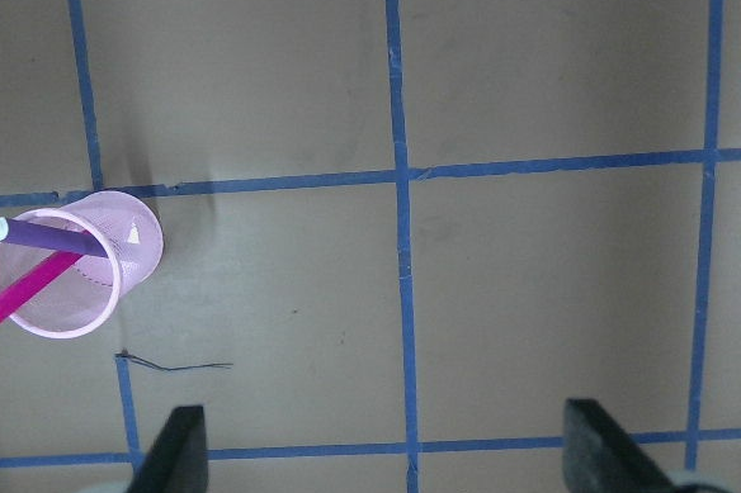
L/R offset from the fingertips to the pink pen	Left by 0.21m.
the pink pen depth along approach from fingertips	0.26m.
